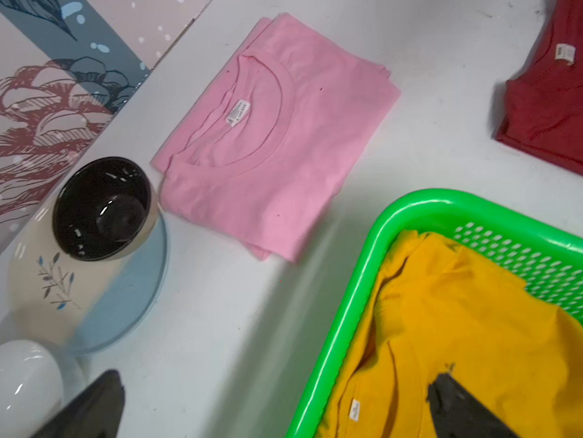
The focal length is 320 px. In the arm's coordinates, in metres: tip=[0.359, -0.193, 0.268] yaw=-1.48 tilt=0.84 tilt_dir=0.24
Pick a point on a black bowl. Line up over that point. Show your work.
Black bowl: at (102, 209)
Spot straight below the gripper: (320, 348)
Gap right in the picture ≈ -0.251 m
Gap up in the picture ≈ 0.144 m
Picture right, in the arm's axes = (cos(yaw), sin(yaw)) = (cos(-1.48), sin(-1.48)) = (0.091, -0.996)
Picture up, in the arm's axes = (-sin(yaw), cos(yaw)) = (0.996, 0.091)
Move = gap right * picture right + gap up * picture up = -0.251 * (0.091, -0.996) + 0.144 * (0.996, 0.091) = (0.121, 0.263) m
Target = tip + move = (0.359, -0.193) + (0.121, 0.263) = (0.480, 0.070) m
Distance to move = sqrt(0.121^2 + 0.263^2) = 0.289 m
Lined up before moving (within 0.02 m)? 0.289 >= 0.02, so no
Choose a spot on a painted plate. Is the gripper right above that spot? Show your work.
Painted plate: at (107, 302)
Spot straight below the gripper: (320, 348)
Gap right in the picture ≈ -0.248 m
Gap up in the picture ≈ 0.046 m
Picture right, in the arm's axes = (cos(yaw), sin(yaw)) = (cos(-1.48), sin(-1.48)) = (0.091, -0.996)
Picture up, in the arm's axes = (-sin(yaw), cos(yaw)) = (0.996, 0.091)
Move = gap right * picture right + gap up * picture up = -0.248 * (0.091, -0.996) + 0.046 * (0.996, 0.091) = (0.023, 0.251) m
Target = tip + move = (0.359, -0.193) + (0.023, 0.251) = (0.382, 0.058) m
Distance to move = sqrt(0.023^2 + 0.251^2) = 0.252 m
Lined up (within 0.02 m)? 0.252 >= 0.02, so no
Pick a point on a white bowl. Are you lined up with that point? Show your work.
White bowl: at (8, 394)
Spot straight below the gripper: (320, 348)
Gap right in the picture ≈ -0.331 m
Gap up in the picture ≈ -0.044 m
Picture right, in the arm's axes = (cos(yaw), sin(yaw)) = (cos(-1.48), sin(-1.48)) = (0.091, -0.996)
Picture up, in the arm's axes = (-sin(yaw), cos(yaw)) = (0.996, 0.091)
Move = gap right * picture right + gap up * picture up = -0.331 * (0.091, -0.996) + (-0.044) * (0.996, 0.091) = (-0.074, 0.326) m
Target = tip + move = (0.359, -0.193) + (-0.074, 0.326) = (0.285, 0.133) m
Distance to move = sqrt((-0.074)^2 + 0.326^2) = 0.334 m
Lined up (within 0.02 m)? 0.334 >= 0.02, so no
